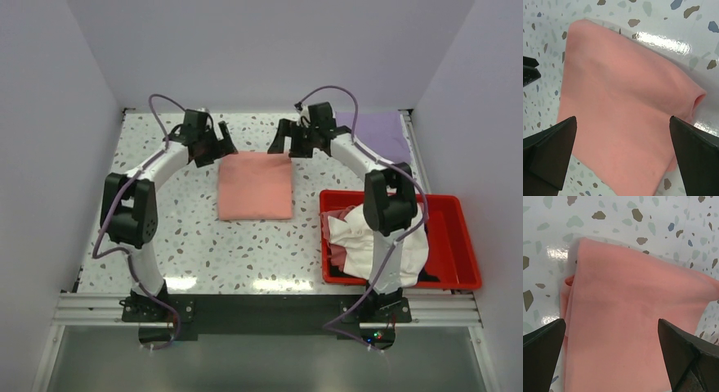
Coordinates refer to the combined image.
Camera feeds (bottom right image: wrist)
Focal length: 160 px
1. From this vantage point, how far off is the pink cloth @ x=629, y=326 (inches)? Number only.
9.7
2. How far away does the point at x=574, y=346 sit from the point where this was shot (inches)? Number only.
8.3
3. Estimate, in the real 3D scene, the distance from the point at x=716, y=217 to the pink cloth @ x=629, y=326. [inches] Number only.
11.3
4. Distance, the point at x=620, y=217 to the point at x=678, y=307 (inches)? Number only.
7.0
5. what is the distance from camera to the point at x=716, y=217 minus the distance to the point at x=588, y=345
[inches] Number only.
4.0
